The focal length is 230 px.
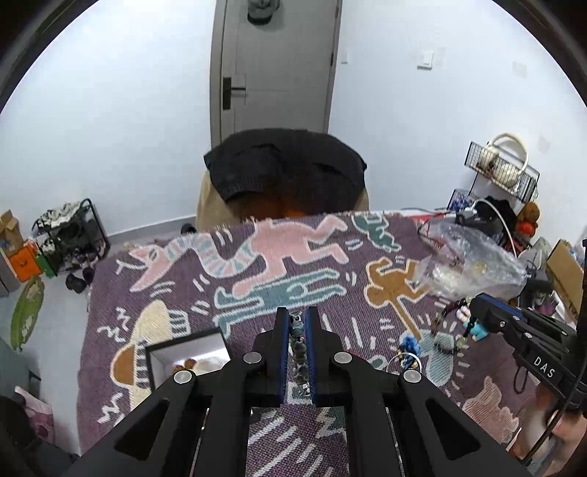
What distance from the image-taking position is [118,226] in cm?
140.1

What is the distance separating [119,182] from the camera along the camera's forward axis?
119.9 cm

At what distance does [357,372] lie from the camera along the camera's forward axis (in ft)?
0.237

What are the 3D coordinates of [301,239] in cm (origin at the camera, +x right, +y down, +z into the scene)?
(1.2, -3.3, 46.3)

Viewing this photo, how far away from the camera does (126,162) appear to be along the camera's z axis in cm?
114.4

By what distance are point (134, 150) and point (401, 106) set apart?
1660 mm

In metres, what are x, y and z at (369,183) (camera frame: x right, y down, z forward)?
(0.463, -0.452, 1.318)

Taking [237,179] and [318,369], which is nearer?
[318,369]

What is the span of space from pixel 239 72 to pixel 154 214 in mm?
1213

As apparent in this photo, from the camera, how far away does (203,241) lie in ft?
1.364

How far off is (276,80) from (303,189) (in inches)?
45.92

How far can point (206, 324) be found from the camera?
1.022ft

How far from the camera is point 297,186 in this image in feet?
2.077

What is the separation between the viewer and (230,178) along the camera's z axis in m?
0.545

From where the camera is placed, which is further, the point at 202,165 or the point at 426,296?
the point at 202,165

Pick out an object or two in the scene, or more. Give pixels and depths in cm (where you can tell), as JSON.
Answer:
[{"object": "ring", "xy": [409, 348]}, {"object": "patterned purple cloth", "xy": [256, 278], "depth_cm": 39.0}, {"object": "dark grey bead string", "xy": [298, 341]}, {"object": "jewelry box", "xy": [158, 361], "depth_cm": 22.5}]

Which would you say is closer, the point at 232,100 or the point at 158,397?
the point at 158,397

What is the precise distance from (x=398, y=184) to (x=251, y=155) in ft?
2.826
